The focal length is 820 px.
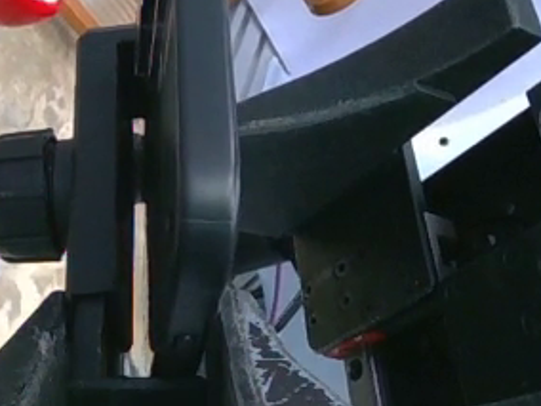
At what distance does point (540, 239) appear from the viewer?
0.590 ft

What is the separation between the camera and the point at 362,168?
222 millimetres

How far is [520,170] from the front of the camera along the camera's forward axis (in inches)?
8.09

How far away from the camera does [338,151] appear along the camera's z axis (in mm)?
213

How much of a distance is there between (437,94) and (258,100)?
1.76 inches

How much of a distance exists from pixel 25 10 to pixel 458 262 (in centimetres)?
26.8

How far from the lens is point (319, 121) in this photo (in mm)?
202

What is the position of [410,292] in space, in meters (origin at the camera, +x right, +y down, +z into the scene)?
(0.034, 0.022, 0.206)

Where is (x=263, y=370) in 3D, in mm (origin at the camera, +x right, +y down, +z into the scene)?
(-1, 21, 106)

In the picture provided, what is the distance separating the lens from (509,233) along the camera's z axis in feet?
0.682

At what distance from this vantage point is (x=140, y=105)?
0.503ft

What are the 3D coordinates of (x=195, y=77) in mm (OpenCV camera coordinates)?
(-10, -16, 106)

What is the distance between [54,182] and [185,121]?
0.203 ft

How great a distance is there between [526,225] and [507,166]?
15mm

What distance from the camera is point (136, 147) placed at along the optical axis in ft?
0.496

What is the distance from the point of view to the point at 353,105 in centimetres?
20.0

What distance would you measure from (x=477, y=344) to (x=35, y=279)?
307 mm
